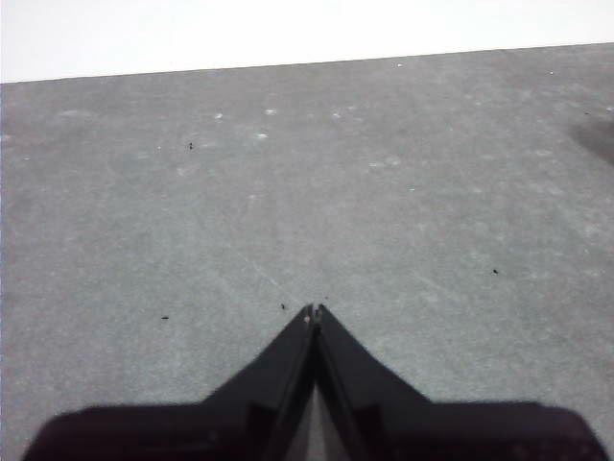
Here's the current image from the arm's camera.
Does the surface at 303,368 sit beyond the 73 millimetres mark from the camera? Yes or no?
Yes.

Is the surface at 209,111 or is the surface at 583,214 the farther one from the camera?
surface at 209,111

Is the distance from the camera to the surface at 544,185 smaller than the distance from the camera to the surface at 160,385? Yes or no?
No.

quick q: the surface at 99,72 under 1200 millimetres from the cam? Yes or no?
Yes.

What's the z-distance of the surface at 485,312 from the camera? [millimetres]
268

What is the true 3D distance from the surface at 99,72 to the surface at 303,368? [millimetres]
699

